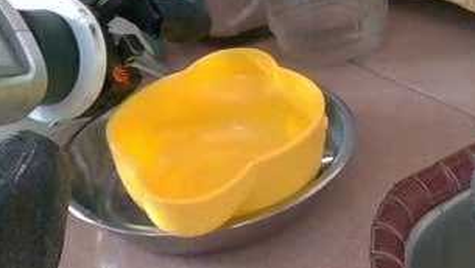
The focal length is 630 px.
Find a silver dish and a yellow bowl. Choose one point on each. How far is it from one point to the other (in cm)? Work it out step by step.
Silver dish: pixel (102, 203), depth ≈ 34.1 cm
Yellow bowl: pixel (218, 141), depth ≈ 34.2 cm
Offset in the image plane ≈ 7.2 cm
Depth offset = 34.2 - 34.1 = 0.1 cm
Total distance = √(offset in the image plane² + depth offset²) = √(7.2² + 0.1²) = 7.2 cm
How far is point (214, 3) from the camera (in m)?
0.510
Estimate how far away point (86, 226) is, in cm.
34.5
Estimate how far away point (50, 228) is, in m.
0.091
